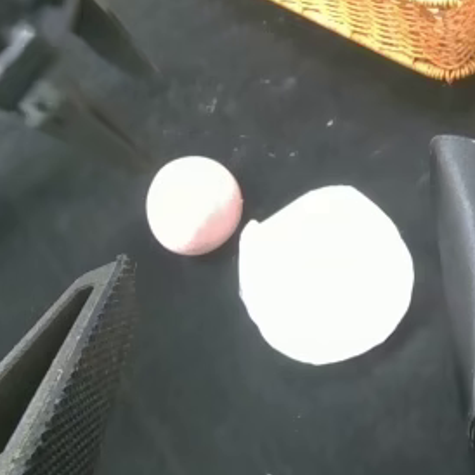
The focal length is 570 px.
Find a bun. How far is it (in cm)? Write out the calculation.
Pixel: (195, 203)
Endpoints: (194, 156), (194, 255)
Apparent size = 255 − 156 = 99 px
True size ≈ 6.8 cm
Distance = focal length × true size ÷ apparent size = 570 × 6.8 ÷ 99 = 39.2 cm
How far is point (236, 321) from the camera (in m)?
0.371
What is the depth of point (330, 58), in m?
0.455
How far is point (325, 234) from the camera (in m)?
0.339
